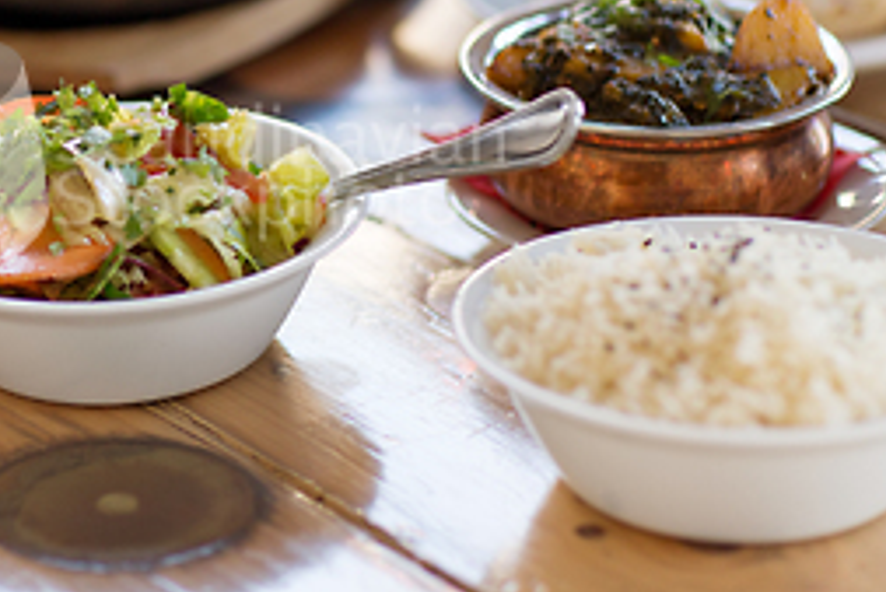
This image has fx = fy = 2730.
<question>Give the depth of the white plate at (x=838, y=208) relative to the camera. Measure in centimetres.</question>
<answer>around 87 cm</answer>
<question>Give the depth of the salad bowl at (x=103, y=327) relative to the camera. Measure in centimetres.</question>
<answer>around 78 cm</answer>
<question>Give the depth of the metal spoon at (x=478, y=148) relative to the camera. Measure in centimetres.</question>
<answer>around 82 cm</answer>
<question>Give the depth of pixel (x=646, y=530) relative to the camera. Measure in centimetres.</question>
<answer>around 74 cm</answer>
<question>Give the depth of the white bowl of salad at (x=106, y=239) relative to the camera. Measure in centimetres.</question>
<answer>around 79 cm</answer>
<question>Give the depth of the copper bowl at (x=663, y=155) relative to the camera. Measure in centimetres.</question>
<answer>around 83 cm</answer>
